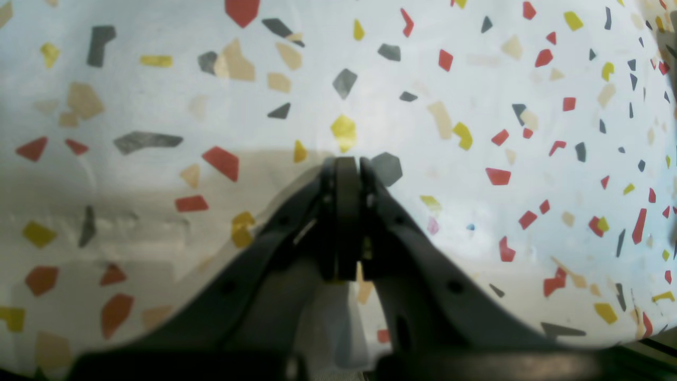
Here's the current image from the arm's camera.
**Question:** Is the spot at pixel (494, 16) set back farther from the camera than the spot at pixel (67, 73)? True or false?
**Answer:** True

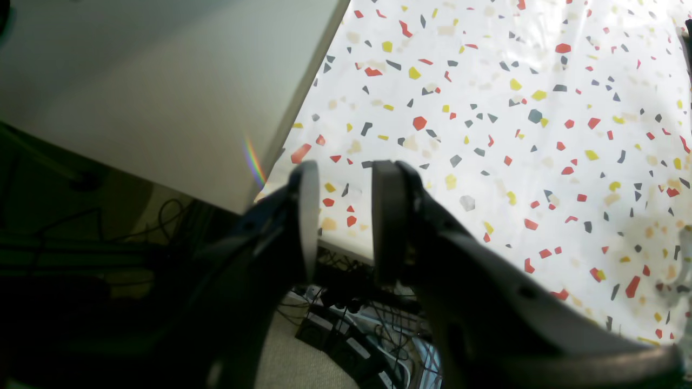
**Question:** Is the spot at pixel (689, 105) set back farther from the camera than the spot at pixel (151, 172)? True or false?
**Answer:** True

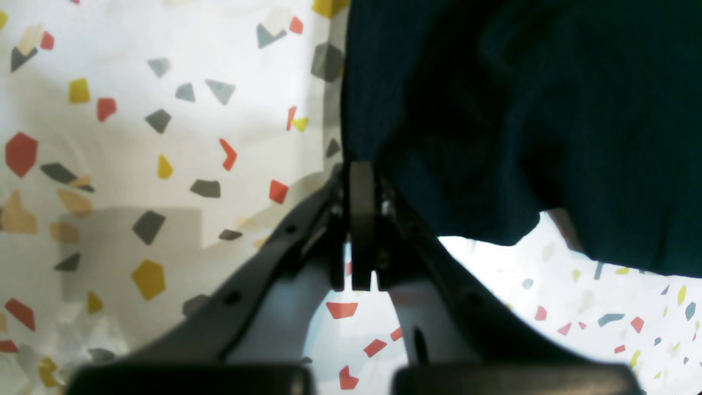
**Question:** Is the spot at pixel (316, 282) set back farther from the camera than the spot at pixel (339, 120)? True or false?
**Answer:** False

